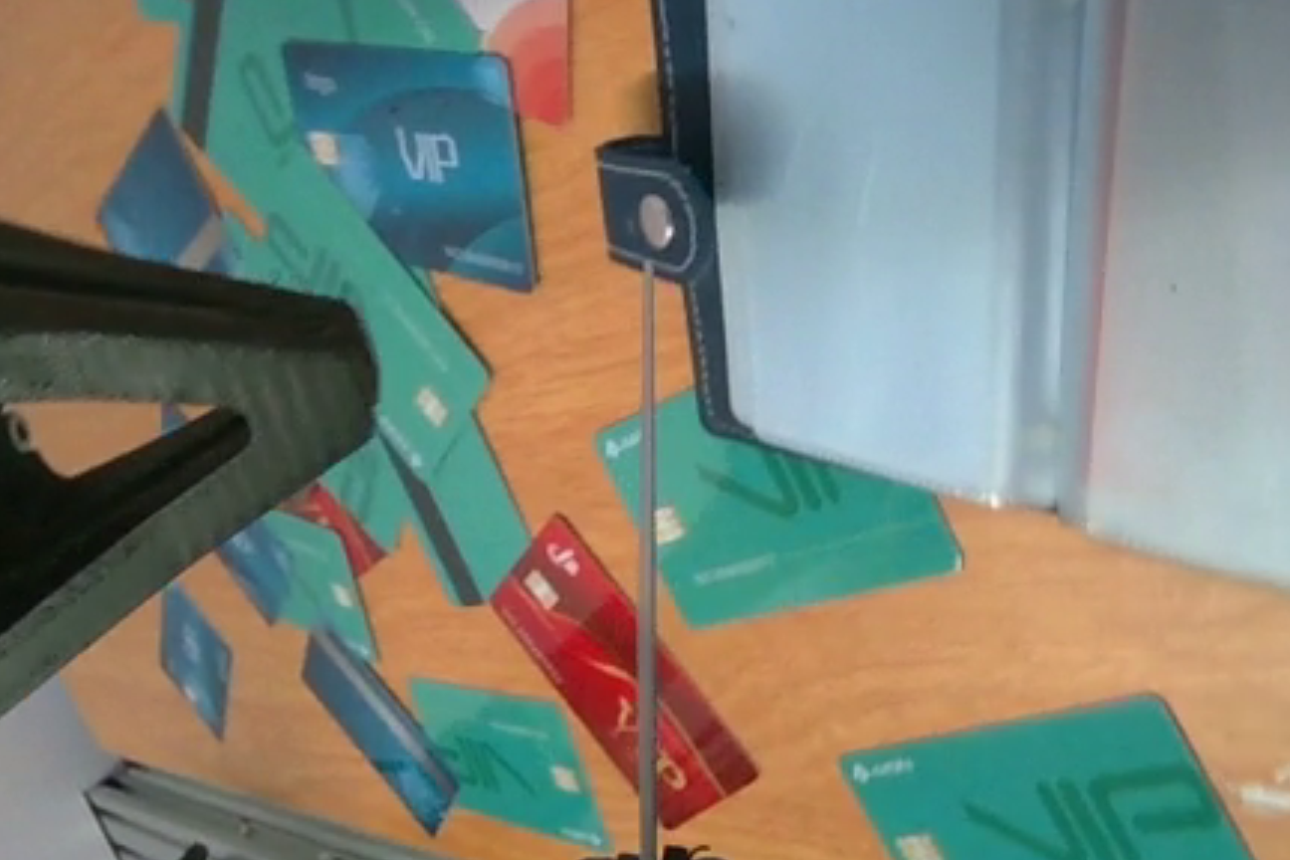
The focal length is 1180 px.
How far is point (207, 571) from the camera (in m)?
0.494
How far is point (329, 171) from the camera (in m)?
0.310
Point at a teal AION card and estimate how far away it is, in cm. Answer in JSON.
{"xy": [1052, 831], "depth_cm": 23.8}
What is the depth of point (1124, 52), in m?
0.159
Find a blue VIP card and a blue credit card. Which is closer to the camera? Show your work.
Blue VIP card: at (407, 129), depth ≈ 28.1 cm
Blue credit card: at (195, 658), depth ≈ 54.8 cm
Comparison: 28.1 < 54.8
Closer: blue VIP card
